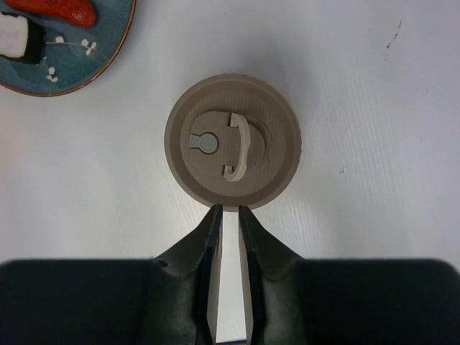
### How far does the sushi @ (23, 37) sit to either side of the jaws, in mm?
left by 197 mm

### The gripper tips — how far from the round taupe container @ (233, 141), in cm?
about 9.5 cm

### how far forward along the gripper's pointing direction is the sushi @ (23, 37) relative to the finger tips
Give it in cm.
about 19.1 cm

